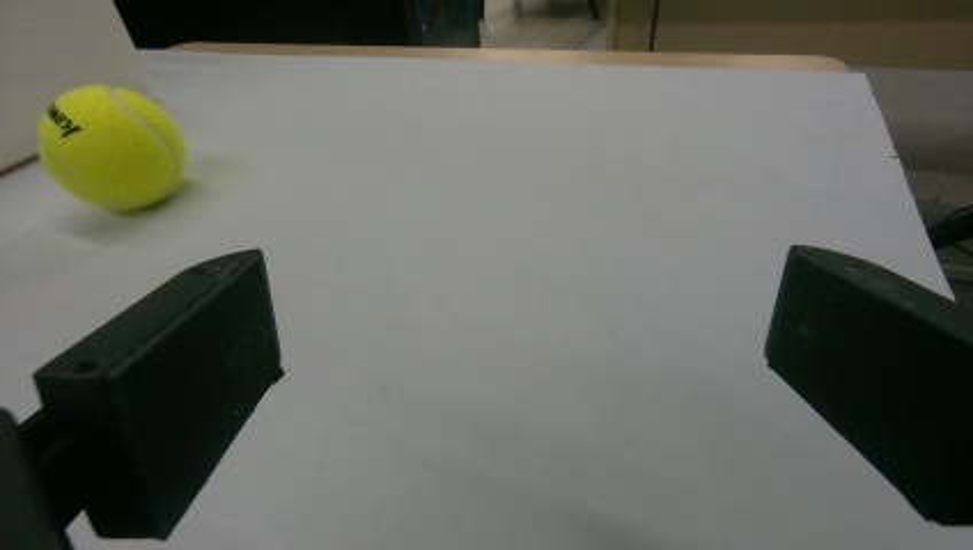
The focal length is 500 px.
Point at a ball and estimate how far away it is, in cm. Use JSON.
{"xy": [111, 145], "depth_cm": 25.0}
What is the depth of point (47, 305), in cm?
22.7
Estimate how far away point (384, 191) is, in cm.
27.5
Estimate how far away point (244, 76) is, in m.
0.481
